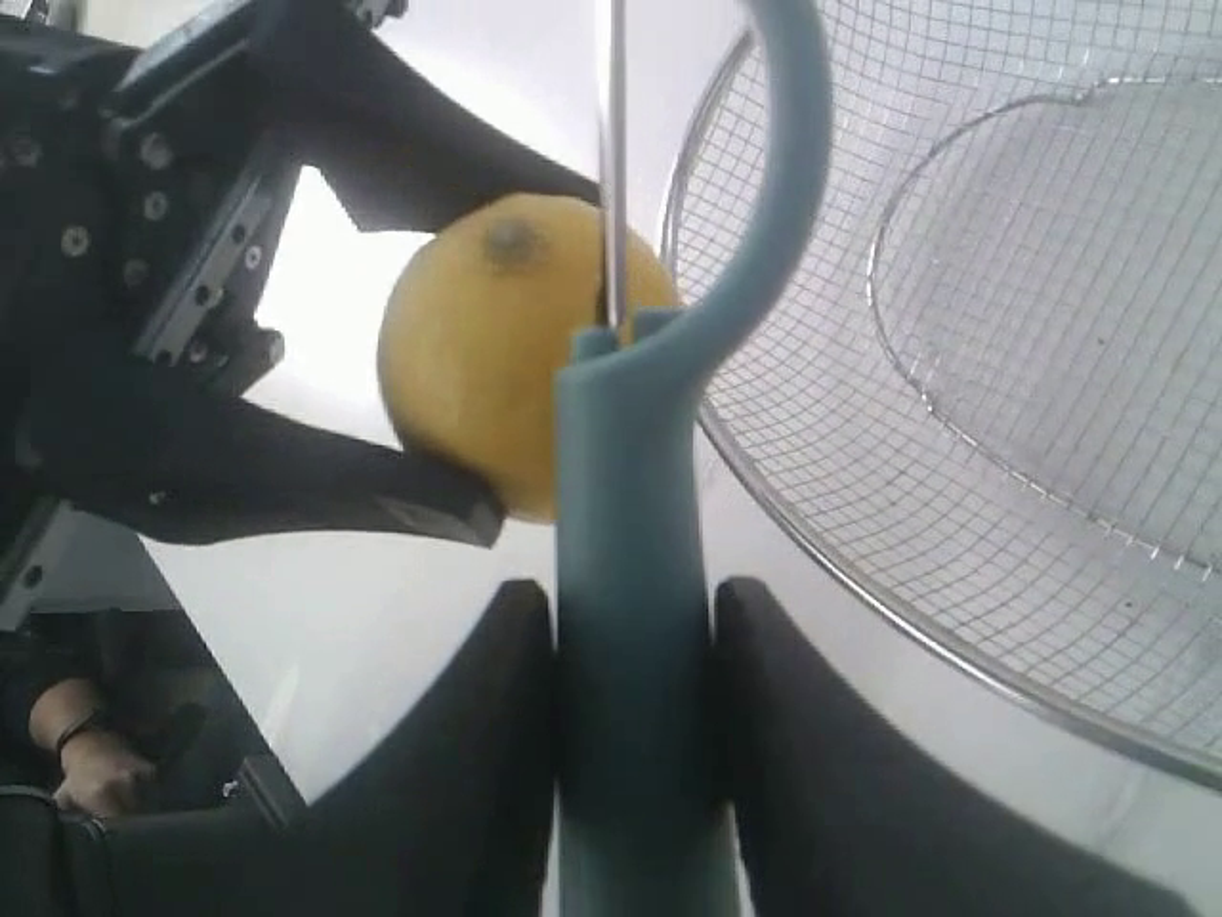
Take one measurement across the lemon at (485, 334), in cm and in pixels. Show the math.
Physical size ≈ 4.6 cm
Edge pixels: (459, 465), (514, 196)
Size in pixels = √((514 - 459)² + (465 - 196)²) = 275 px
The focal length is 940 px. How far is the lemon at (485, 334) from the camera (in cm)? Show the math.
Depth = focal length · physical size / size in pixels = 940 · 4.6 / 275 = 15.7 cm
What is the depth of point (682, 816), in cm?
9.7
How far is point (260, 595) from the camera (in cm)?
58.5
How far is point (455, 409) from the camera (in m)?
0.147
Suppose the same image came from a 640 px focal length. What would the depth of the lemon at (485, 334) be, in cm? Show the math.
Depth = focal length · physical size / size in pixels = 640 · 4.6 / 275 = 10.7 cm
